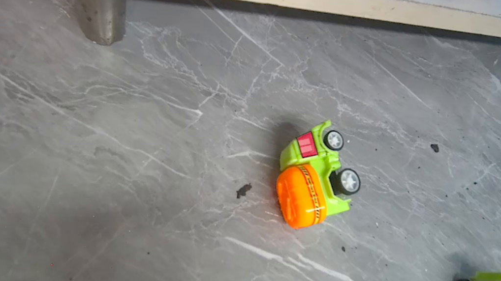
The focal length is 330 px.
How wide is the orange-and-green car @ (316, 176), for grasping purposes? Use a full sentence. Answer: Edge to edge, the orange-and-green car @ (316, 176) spans 36 mm.
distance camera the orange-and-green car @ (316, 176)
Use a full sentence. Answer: Relative to the camera, the orange-and-green car @ (316, 176) sits at a depth of 169 mm.
